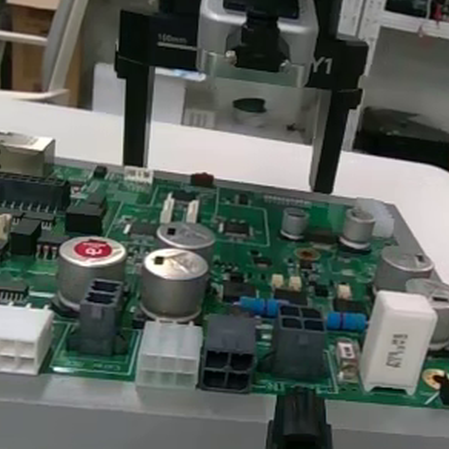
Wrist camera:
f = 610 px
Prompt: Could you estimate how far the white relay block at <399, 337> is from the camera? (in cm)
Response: ~15 cm.

